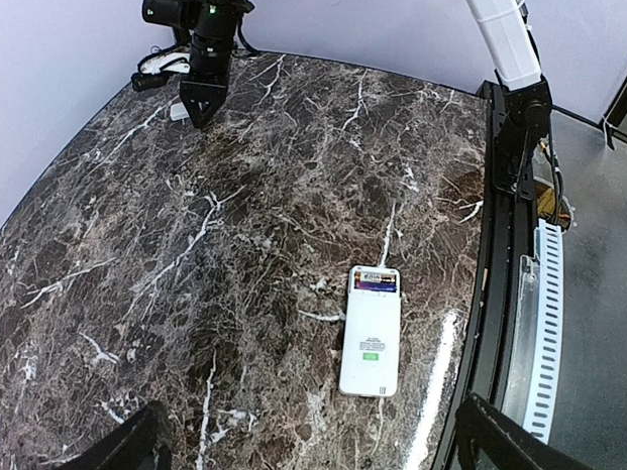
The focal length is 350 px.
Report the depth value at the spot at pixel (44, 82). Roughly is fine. It's 45 centimeters away.
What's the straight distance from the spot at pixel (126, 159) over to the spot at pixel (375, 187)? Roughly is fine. roughly 38 centimeters
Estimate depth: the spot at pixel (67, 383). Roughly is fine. I'd estimate 30 centimeters.
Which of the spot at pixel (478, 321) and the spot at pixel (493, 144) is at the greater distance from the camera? Farther: the spot at pixel (493, 144)
